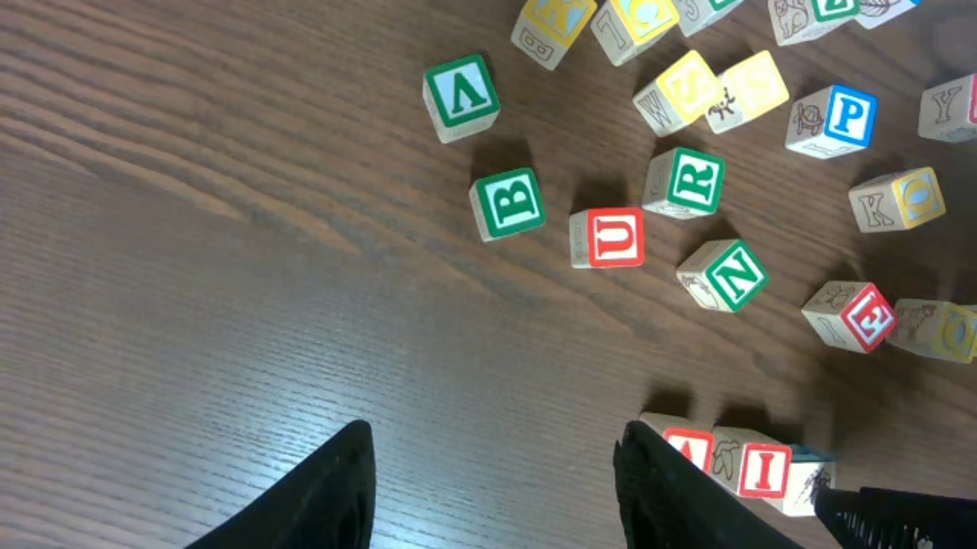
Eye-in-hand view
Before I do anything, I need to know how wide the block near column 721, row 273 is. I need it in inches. Close to 1.6 in.
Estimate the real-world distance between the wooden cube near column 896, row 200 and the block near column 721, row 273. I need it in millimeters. roughly 119 mm
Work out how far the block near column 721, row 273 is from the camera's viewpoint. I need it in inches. The camera is 10.4 in from the block near column 721, row 273.
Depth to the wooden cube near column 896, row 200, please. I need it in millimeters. Around 282 mm.
